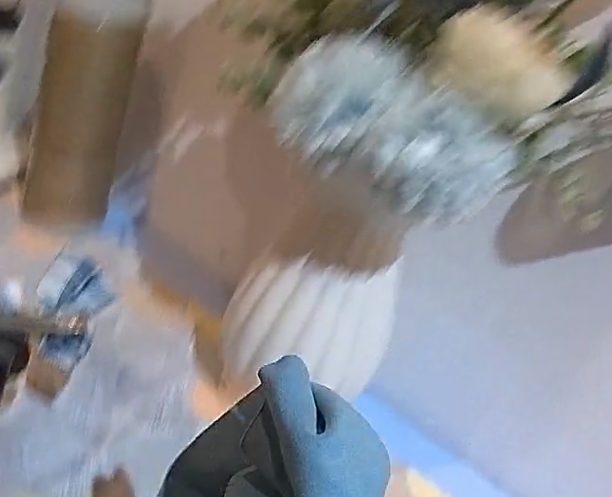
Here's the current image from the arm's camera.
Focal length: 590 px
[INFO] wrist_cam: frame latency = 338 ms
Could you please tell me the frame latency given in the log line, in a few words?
338 ms
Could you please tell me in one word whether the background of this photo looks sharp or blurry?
Blurry
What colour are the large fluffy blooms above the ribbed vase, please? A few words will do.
Pale blue
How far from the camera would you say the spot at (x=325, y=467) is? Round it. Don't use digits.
Ten centimetres
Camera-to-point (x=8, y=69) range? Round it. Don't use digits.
Forty-six centimetres
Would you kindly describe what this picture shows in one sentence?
A ribbed vase stands beneath fluffy flowers and greenery, with a brown cylinder off to the left and a smooth, rounded object in the foreground at the bottom.
